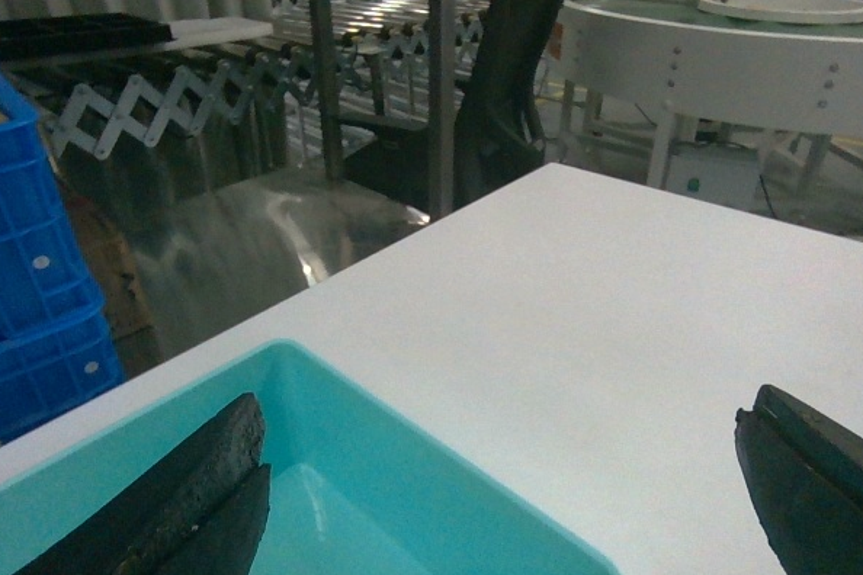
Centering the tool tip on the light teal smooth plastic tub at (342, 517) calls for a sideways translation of 3 in left.
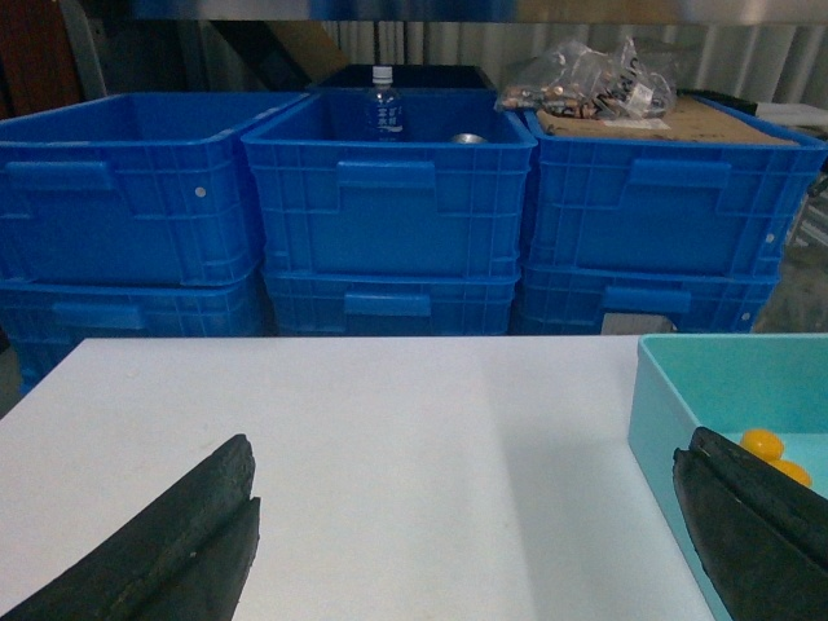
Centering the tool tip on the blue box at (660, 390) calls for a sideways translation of 6 in right.
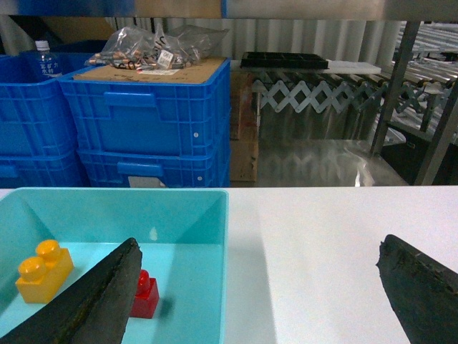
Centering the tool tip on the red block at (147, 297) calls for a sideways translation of 4 in left.
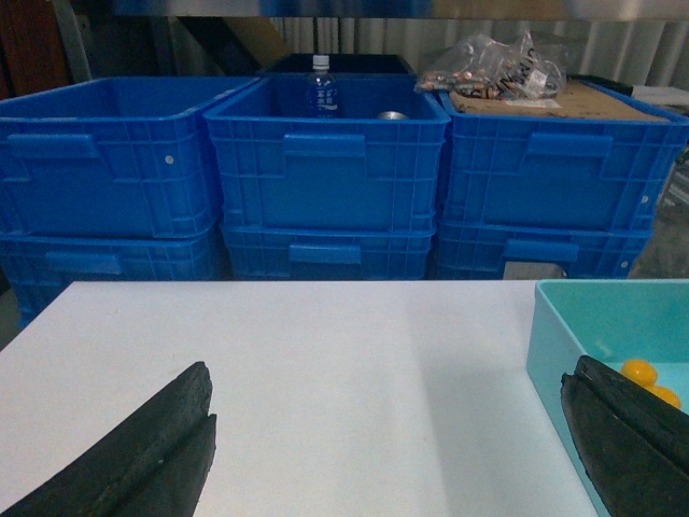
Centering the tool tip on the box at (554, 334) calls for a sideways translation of 6 in right.
